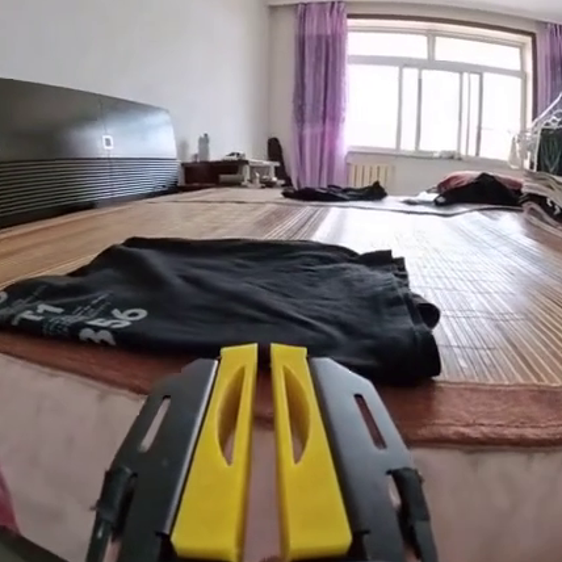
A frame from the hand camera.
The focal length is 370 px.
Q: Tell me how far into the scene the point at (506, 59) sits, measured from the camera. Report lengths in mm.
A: 3776 mm
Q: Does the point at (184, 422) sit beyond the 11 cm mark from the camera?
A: nope
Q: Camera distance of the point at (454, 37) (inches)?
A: 151.6 in
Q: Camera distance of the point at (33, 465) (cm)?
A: 21.2 cm
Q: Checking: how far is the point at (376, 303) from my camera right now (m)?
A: 0.351 m
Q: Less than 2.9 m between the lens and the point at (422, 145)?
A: nope
